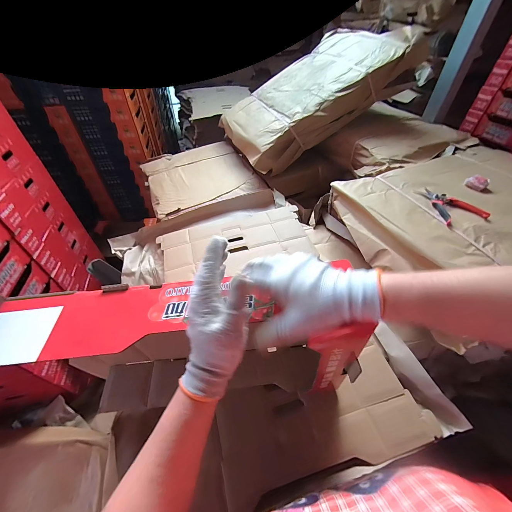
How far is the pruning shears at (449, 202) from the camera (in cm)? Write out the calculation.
Edges: (417, 192), (488, 219)
Physical size across the line of sight: about 21.6 cm
Size in the image = sqrt((488 - 417)^2 + (219 - 192)^2) = 76 px
Focal length: about 240 px
Distance from the camera = focal length * physical size / size in the image = 240 * 21.6 / 76 = 68.2 cm
